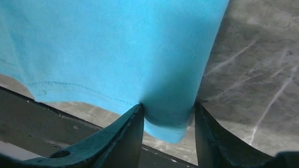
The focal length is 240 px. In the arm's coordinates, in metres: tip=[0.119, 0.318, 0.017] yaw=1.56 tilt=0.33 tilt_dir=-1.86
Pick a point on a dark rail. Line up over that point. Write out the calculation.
Dark rail: pixel (24, 112)
Where the gripper would land: (168, 110)
Error right in the image ≈ -0.146 m
Error up in the image ≈ -0.063 m
Image right, in the arm's axes = (cos(yaw), sin(yaw)) = (cos(1.56), sin(1.56)) = (0.011, 1.000)
Image up, in the arm's axes = (-sin(yaw), cos(yaw)) = (-1.000, 0.011)
Move = error right × image right + error up × image up = -0.146 × (0.011, 1.000) + (-0.063) × (-1.000, 0.011) = (0.061, -0.147) m
New position = tip + move = (0.119, 0.318) + (0.061, -0.147) = (0.180, 0.171) m
Distance to move = √(0.061² + (-0.147)²) = 0.159 m
Lined up already (within 0.02 m)? 0.159 ≥ 0.02, so no
